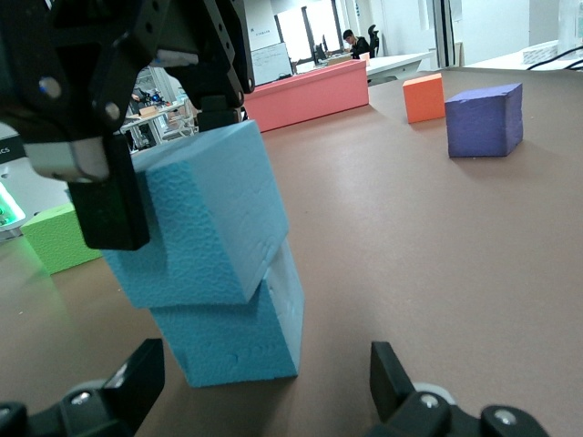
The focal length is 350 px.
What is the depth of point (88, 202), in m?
0.118
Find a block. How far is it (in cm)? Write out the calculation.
Pixel: (485, 116)
Opposite edges: (447, 121), (522, 119)
Apparent size = sqrt((522 - 447)^2 + (121 - 119)^2) = 75 px
Physical size: about 7.9 cm
Distance from the camera = focal length * physical size / apparent size = 350 * 7.9 / 75 = 36.9 cm
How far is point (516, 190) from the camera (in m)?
0.284
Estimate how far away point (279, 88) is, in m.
0.864
